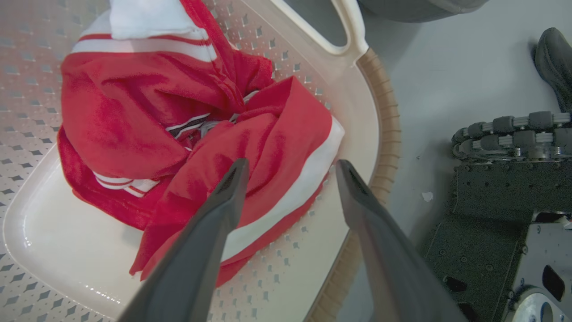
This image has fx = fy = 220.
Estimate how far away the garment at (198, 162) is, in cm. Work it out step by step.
True span ≈ 19.1 cm
Endpoints: (74, 47), (278, 236)
Apparent span = √((278 - 74)² + (236 - 47)²) = 278 px
Distance from the camera = focal length × true span / apparent span = 220 × 19.1 / 278 = 15.1 cm
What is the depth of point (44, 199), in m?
0.198
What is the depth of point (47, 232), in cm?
19.8
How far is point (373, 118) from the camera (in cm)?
13.7
